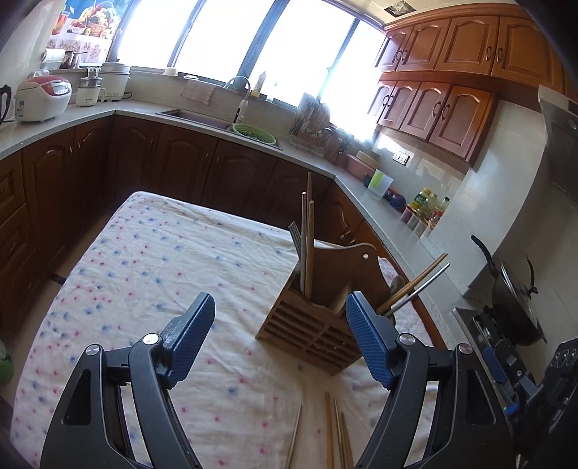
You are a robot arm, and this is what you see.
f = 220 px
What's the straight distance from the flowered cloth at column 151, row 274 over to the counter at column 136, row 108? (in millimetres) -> approx. 1326 mm
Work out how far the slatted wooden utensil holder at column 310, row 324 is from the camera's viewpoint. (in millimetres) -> approx. 259 mm
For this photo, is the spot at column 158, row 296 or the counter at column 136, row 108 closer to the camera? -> the spot at column 158, row 296
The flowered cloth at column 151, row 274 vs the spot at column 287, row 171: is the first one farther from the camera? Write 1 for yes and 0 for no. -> 0
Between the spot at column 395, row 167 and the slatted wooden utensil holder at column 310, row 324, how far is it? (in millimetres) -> approx. 1685 mm
